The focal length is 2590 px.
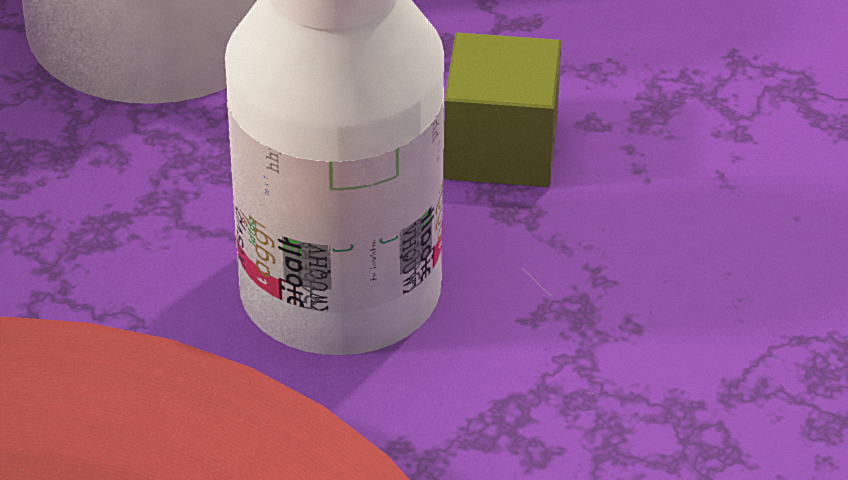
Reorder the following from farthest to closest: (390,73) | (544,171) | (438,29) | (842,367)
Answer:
(438,29)
(544,171)
(842,367)
(390,73)

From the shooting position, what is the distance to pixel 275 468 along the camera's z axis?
58.3 centimetres

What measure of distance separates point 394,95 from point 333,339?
73mm

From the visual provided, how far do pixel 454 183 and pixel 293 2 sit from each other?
117 millimetres

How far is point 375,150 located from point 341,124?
0.01 metres

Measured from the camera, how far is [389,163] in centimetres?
59.4

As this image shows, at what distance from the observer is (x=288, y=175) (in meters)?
0.59

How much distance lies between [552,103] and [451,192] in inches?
1.49

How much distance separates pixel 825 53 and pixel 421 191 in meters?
0.16

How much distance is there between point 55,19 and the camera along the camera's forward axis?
69.2 centimetres

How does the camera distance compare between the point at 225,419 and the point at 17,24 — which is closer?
the point at 225,419

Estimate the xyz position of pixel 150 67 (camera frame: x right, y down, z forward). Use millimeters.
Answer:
(-73, -46, 692)

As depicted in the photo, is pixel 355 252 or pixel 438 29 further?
pixel 438 29

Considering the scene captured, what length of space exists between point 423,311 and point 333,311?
2.7cm

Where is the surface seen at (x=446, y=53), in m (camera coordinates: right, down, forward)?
(0.006, -0.052, 0.717)

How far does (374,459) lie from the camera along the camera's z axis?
577 mm

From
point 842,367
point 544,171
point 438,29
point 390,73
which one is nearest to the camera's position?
point 390,73

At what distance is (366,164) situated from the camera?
59.1 cm

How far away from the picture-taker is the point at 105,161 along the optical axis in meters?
0.68

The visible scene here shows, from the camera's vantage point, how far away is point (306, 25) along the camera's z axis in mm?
576

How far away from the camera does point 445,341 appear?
635mm

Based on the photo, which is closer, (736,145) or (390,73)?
(390,73)

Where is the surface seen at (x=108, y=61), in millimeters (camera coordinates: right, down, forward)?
(-84, -48, 692)
